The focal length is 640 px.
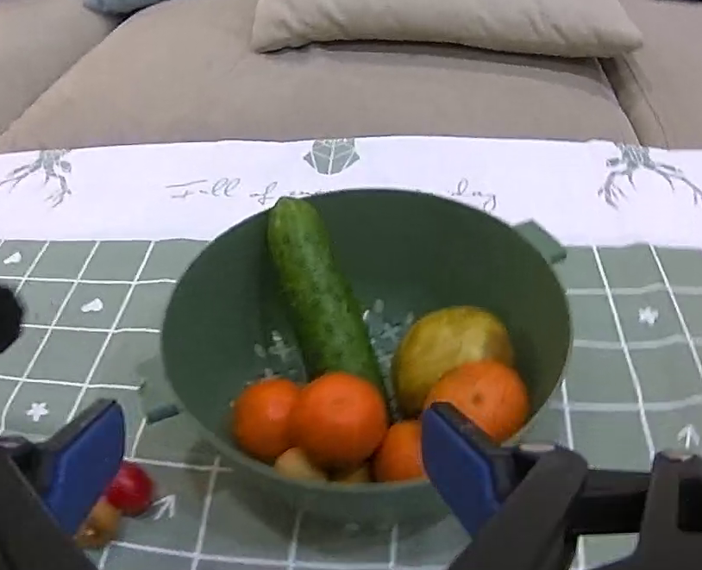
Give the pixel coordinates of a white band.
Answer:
(197, 188)

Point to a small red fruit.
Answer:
(129, 485)

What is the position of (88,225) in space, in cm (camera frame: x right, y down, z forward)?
(-21.5, -4.8, 50.0)

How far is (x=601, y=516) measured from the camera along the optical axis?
0.269ft

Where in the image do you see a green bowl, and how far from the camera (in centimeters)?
[456,266], 37.1 centimeters

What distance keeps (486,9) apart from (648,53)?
22.7 centimetres

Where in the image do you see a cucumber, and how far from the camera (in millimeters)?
[323,303], 330 millimeters

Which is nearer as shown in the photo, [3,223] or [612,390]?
[612,390]

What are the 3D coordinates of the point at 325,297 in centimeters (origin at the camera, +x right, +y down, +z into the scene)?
(-1.3, 0.6, 33.1)

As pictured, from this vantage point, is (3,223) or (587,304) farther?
(3,223)

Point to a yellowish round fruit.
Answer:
(451, 347)

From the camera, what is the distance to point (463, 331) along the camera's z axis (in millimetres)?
315

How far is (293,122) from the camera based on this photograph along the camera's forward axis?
0.612 m

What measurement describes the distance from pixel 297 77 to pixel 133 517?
0.508 m

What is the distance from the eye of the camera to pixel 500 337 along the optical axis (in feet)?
1.043

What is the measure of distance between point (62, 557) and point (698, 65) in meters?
0.822

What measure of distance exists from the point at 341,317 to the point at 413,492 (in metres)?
0.114

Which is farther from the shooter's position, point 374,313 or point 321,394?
point 374,313

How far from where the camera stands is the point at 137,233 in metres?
0.488

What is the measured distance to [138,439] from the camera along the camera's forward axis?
338 mm

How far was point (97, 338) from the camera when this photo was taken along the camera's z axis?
1.319 ft

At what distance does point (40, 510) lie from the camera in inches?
2.79

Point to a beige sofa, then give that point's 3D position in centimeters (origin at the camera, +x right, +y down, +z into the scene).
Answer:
(370, 92), at (2.2, -19.5, 64.0)
